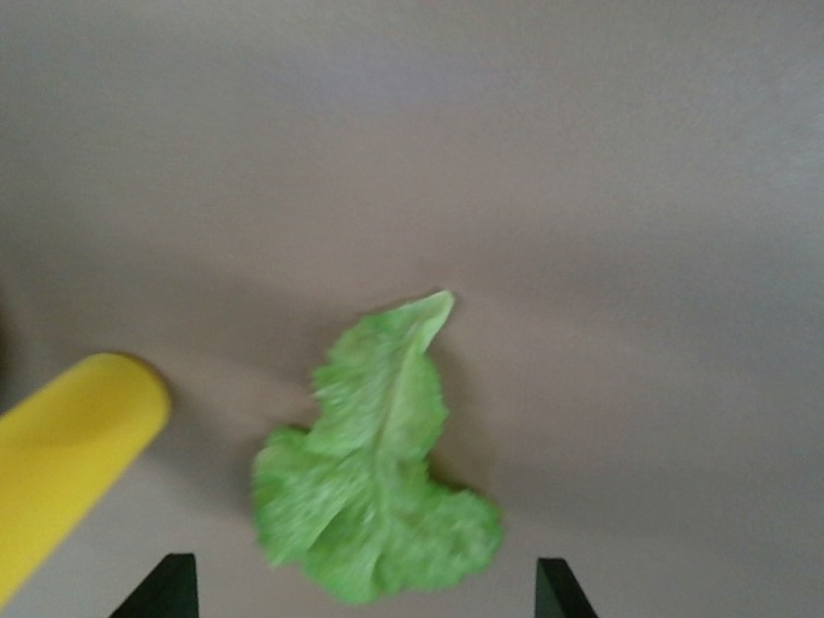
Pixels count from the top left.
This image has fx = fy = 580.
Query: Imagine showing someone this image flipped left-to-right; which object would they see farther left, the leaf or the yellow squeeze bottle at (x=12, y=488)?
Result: the leaf
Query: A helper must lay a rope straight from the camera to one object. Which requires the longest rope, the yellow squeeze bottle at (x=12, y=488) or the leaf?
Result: the leaf
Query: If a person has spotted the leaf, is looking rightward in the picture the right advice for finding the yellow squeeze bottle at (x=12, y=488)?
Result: no
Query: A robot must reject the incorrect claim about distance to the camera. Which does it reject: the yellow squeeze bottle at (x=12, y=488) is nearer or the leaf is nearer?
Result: the leaf is nearer
